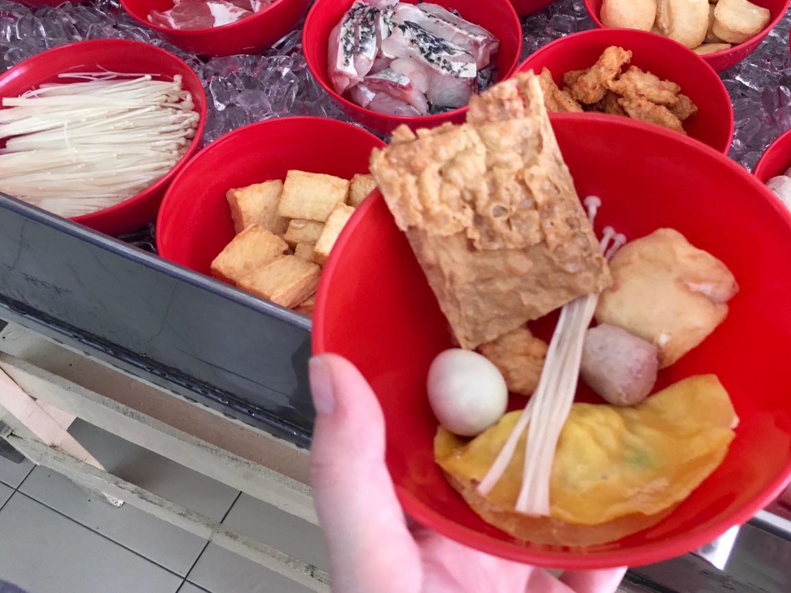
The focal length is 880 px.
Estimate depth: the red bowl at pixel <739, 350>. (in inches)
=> 12.8 inches
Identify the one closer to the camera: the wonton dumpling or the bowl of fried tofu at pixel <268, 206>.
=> the wonton dumpling
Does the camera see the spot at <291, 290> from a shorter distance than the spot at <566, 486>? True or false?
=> false
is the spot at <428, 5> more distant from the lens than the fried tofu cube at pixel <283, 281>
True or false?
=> true
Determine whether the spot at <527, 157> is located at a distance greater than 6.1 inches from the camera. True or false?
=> true
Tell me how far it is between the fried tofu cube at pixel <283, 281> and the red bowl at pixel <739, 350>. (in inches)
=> 8.0 inches
